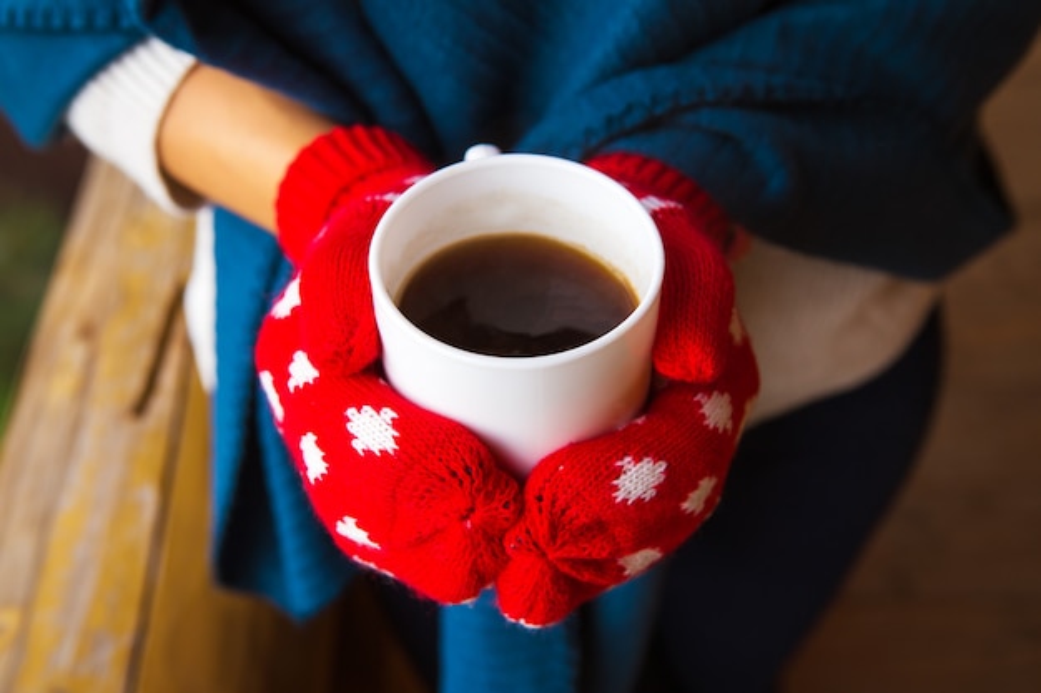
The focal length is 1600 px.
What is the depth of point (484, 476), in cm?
48.2
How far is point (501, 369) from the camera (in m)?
0.458
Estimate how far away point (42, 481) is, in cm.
83.0
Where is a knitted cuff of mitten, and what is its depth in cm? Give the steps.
Pixel: (340, 178)
Endpoints: (276, 221), (403, 138)
Size in the image = sqrt((403 - 276)^2 + (221 - 138)^2) = 152 px
Real size ≈ 5.4 cm
Distance from the camera = focal length * real size / size in the image = 1600 * 5.4 / 152 = 56.8 cm
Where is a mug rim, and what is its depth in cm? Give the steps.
Pixel: (514, 359)
Endpoints: (368, 260), (664, 266)
Size in the image = sqrt((664 - 368)^2 + (266 - 260)^2) = 296 px
Real size ≈ 8.7 cm
Distance from the camera = focal length * real size / size in the image = 1600 * 8.7 / 296 = 47.0 cm
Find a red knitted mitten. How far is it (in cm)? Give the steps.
Pixel: (343, 399)
Endpoints: (303, 150), (436, 599)
Size in the image = sqrt((436 - 303)^2 + (599 - 150)^2) = 468 px
Real size ≈ 14.7 cm
Distance from the camera = focal length * real size / size in the image = 1600 * 14.7 / 468 = 50.3 cm
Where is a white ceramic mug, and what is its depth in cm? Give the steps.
Pixel: (519, 383)
Endpoints: (483, 150), (556, 449)
Size in the image = sqrt((556 - 483)^2 + (449 - 150)^2) = 308 px
Real size ≈ 9.5 cm
Distance from the camera = focal length * real size / size in the image = 1600 * 9.5 / 308 = 49.4 cm
